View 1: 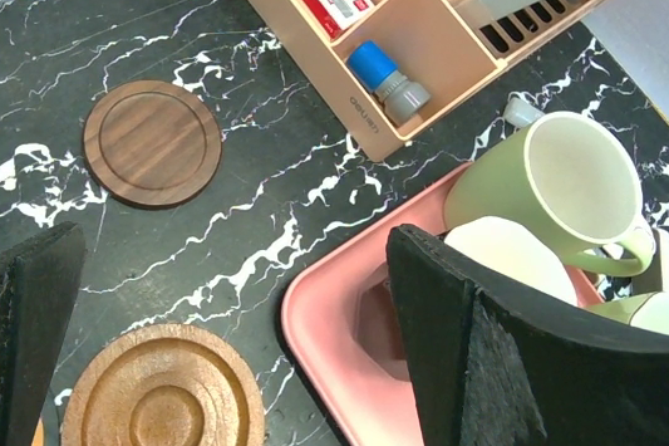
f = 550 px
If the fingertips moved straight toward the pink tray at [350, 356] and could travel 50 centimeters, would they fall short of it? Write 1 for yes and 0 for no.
0
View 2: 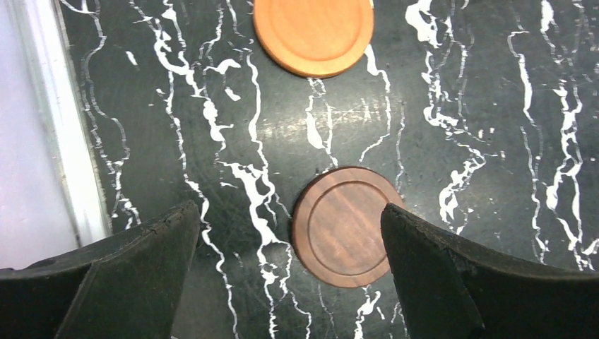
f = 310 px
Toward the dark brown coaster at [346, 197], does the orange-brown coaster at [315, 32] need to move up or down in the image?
Down
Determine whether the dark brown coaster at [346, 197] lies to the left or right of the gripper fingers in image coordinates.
Right
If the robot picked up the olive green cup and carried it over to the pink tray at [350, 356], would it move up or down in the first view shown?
Down
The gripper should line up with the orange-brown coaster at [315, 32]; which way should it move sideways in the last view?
Right
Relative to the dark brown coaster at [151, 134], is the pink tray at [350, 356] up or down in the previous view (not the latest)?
Down
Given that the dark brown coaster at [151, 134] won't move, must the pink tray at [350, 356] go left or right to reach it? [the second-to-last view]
Left
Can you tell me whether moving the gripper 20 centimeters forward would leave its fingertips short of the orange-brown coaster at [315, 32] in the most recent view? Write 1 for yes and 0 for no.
0
